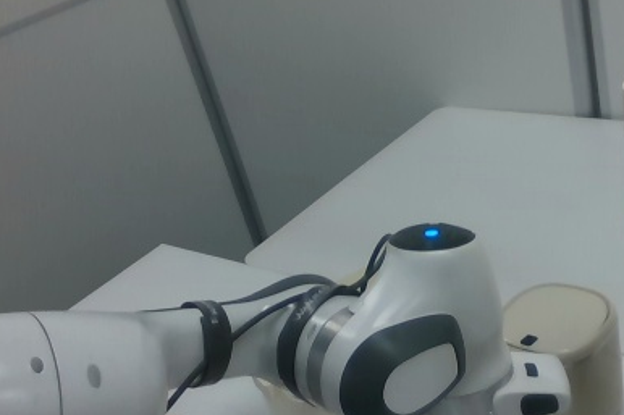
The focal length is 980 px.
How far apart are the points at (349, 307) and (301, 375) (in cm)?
6.5
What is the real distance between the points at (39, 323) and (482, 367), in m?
0.35
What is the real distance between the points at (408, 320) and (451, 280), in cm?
4.8
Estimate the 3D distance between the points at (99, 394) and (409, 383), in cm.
24.0
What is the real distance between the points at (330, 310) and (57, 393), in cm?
24.6
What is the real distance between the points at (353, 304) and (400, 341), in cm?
5.4
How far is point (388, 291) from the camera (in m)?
0.75
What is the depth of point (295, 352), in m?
0.77
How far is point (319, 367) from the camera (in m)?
0.74
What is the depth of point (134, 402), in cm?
59.6
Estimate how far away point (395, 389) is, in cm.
72.8
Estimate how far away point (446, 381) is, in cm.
75.5
